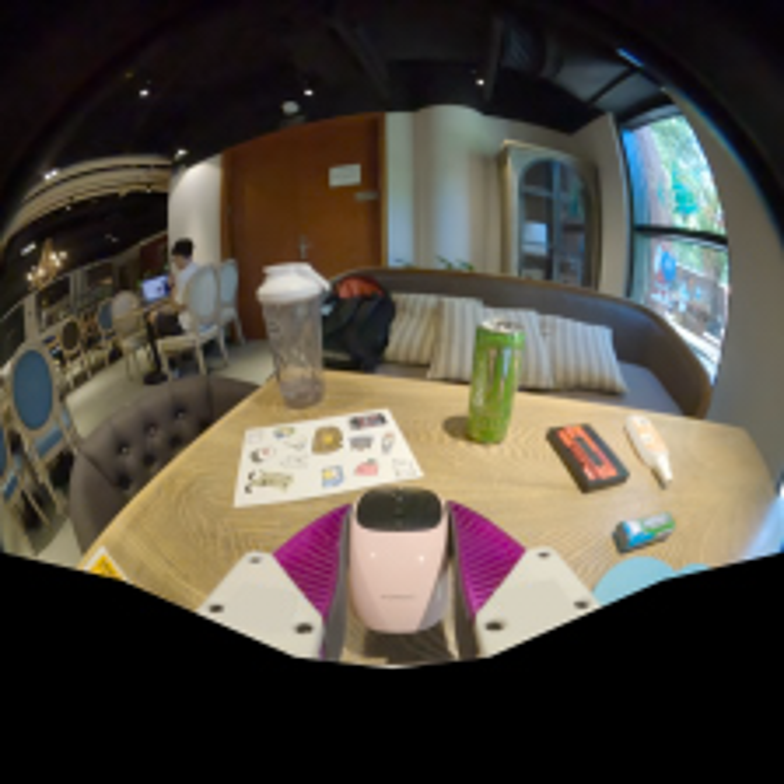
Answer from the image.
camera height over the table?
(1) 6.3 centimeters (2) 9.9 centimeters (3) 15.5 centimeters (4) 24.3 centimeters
4
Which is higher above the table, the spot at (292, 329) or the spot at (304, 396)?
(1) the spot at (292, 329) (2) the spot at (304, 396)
1
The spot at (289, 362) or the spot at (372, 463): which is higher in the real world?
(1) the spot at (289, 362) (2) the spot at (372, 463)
1
